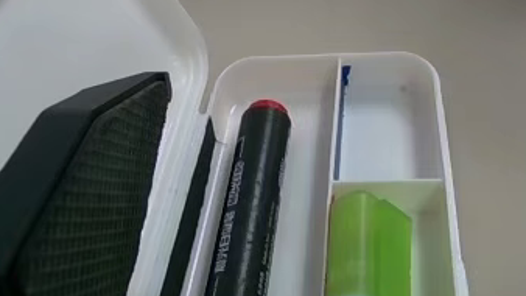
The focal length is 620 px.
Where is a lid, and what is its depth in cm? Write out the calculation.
Location: (369, 242)
Opposite edges: (329, 253), (410, 257)
Apparent span = sqrt((410 - 329)^2 + (257 - 253)^2) = 81 px
True span: about 2.5 cm
Depth = focal length * true span / apparent span = 620 * 2.5 / 81 = 19.1 cm
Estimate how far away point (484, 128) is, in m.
0.23
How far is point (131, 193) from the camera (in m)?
0.09
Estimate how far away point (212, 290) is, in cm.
18.3
